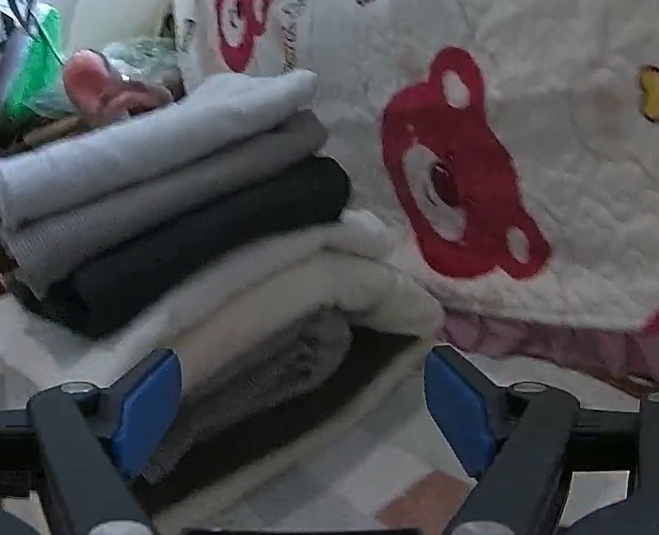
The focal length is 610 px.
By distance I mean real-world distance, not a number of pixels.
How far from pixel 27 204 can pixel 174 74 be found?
0.80 m

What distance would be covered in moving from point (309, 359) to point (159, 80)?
0.76 m

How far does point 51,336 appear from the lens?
0.43 metres

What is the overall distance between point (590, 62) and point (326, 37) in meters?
0.38

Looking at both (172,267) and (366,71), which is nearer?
(172,267)

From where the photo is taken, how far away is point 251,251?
1.452 ft

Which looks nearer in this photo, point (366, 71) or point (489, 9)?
point (489, 9)

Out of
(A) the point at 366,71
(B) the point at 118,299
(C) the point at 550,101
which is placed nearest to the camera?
(B) the point at 118,299

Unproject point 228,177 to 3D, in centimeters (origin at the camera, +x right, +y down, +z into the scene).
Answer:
(-7.2, -6.4, 42.8)

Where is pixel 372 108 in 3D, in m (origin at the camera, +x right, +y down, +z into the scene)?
(0.050, -0.182, 0.687)

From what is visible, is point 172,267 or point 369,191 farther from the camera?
point 369,191

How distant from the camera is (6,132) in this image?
95.0 centimetres

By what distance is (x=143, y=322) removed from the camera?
384mm

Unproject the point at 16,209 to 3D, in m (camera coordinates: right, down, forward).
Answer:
(-0.197, -0.034, 0.349)

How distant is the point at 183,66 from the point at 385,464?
32.58 inches

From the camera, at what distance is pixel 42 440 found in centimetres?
7.7

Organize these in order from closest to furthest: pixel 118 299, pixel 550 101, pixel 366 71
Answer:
pixel 118 299 < pixel 550 101 < pixel 366 71

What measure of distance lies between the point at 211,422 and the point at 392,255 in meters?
0.36

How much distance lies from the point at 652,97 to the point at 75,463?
459 millimetres

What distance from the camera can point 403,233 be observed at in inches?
29.13

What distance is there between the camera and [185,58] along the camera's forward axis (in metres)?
1.06

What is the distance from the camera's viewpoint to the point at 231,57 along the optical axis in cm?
94.5

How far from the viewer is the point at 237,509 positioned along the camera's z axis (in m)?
0.51
